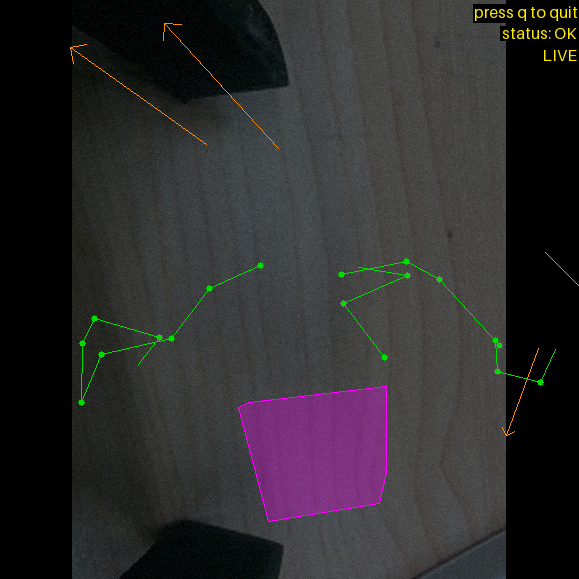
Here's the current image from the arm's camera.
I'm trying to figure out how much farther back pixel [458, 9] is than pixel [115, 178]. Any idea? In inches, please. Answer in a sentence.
The distance from the camera to pixel [458, 9] minus the distance to pixel [115, 178] comes out to 1.4in.
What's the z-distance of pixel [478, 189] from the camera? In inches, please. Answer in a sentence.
Pixel [478, 189] is at a depth of 5.2in.
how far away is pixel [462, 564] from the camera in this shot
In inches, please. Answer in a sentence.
From the lens, pixel [462, 564] is about 5.3in away.
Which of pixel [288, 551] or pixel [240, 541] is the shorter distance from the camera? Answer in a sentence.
Pixel [288, 551] and pixel [240, 541] differ in depth, and the closer of them is pixel [240, 541].
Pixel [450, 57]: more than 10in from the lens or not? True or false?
False.
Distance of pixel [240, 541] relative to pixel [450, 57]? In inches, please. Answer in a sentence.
Taking depth into account, pixel [450, 57] and pixel [240, 541] are 5.3in apart.
